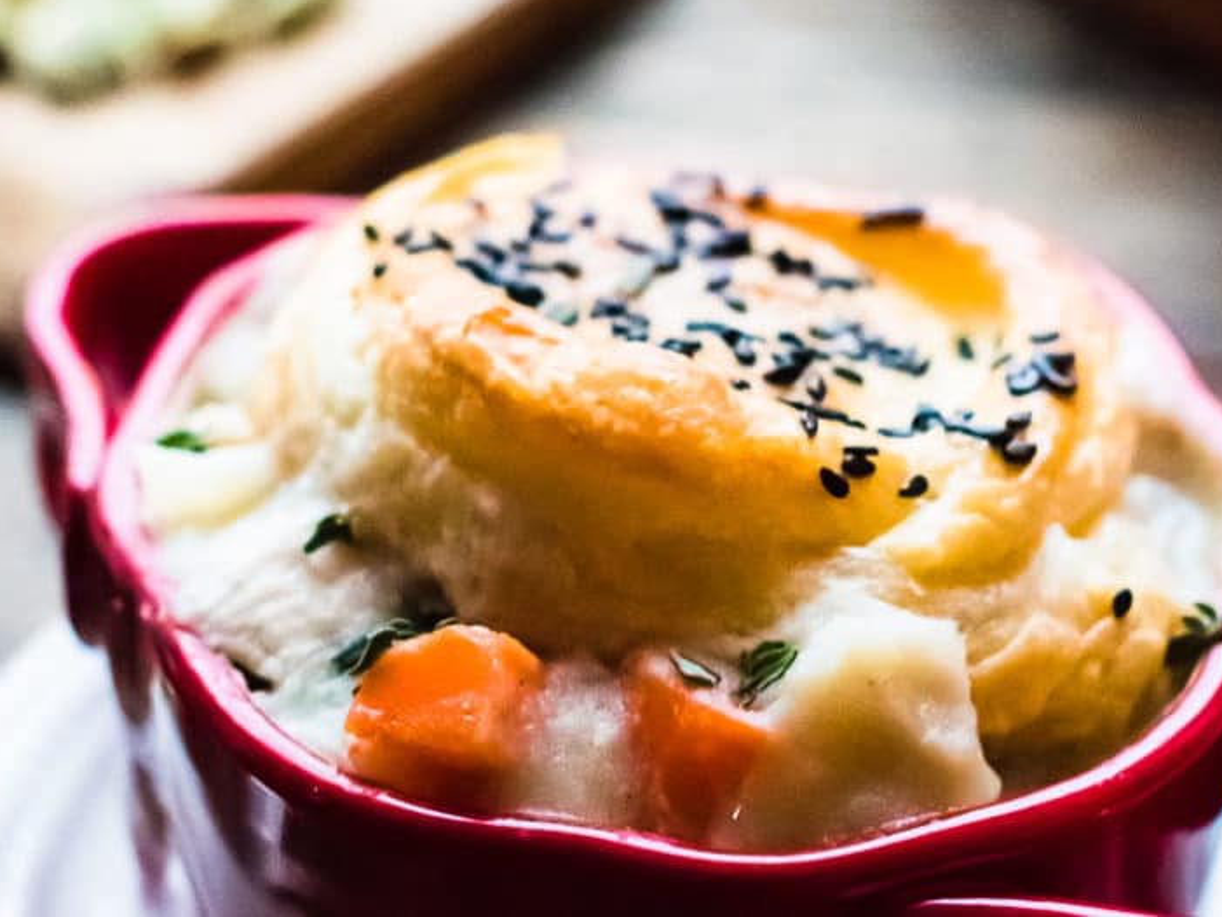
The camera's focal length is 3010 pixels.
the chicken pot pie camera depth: 9.6 inches
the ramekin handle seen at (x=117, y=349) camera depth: 12.1 inches
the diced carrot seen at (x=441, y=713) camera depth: 9.3 inches
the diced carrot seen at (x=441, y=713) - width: 0.5 inches
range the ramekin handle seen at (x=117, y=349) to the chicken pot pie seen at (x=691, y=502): 3.4 inches
